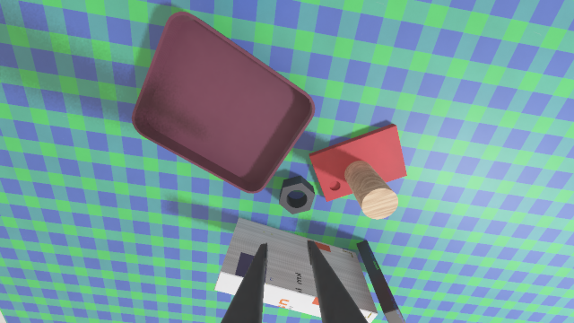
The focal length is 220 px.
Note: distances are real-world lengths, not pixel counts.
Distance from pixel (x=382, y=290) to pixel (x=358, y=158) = 14.5 centimetres
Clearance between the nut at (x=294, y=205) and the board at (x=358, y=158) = 0.9 centimetres
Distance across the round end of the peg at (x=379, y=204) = 3.2 centimetres
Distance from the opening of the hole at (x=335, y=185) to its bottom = 0.4 centimetres
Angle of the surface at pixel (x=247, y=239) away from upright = 0°
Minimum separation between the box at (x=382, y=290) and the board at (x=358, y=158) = 8.4 centimetres
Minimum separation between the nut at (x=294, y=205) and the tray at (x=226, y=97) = 1.8 centimetres
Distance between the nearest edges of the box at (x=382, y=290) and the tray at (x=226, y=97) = 15.8 centimetres
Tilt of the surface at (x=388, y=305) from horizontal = 89°
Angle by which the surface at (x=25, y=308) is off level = 0°
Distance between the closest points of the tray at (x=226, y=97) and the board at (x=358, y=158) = 2.5 centimetres
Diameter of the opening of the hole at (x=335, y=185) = 1.3 centimetres
